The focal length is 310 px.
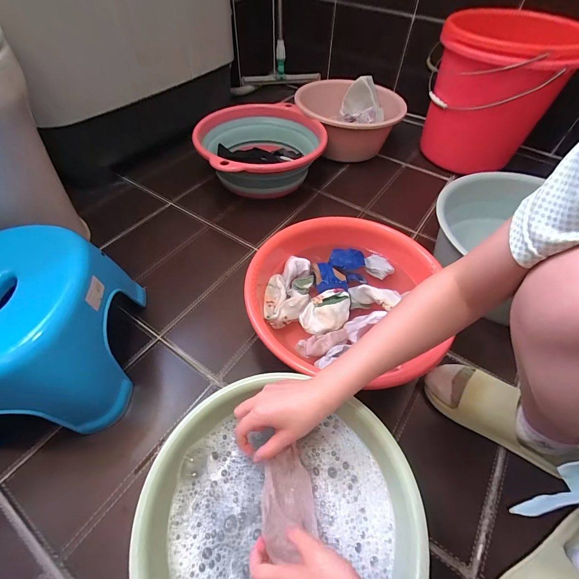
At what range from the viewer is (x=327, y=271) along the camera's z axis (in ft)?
2.02

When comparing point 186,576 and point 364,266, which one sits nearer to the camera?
point 186,576

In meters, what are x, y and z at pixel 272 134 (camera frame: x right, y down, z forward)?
(-0.055, -0.494, 0.977)

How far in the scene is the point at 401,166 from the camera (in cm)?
97.6

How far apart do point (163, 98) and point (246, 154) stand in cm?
26.7

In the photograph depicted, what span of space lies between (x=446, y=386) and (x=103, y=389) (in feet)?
1.86

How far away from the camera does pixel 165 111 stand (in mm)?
890

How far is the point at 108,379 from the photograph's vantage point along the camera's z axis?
1.620ft

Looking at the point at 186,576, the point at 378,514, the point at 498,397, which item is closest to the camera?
the point at 186,576

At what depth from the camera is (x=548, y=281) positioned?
9.28 inches

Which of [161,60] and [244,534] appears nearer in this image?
[244,534]

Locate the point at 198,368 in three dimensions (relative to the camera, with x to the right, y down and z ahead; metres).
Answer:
(-0.169, 0.147, 0.568)

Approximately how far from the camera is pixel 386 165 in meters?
0.99

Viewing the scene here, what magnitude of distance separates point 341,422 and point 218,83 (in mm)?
1104

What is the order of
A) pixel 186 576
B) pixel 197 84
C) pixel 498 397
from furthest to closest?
pixel 197 84, pixel 498 397, pixel 186 576

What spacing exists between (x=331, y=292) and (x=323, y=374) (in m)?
0.24

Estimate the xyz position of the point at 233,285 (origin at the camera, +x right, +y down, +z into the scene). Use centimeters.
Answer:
(-13.4, -0.8, 72.7)

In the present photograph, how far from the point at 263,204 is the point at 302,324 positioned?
453 millimetres

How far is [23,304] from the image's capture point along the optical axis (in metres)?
0.43

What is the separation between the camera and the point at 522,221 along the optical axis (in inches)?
10.37

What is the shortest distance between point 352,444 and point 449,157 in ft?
2.91

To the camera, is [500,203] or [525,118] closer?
[500,203]

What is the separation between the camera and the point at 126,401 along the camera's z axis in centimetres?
52.5
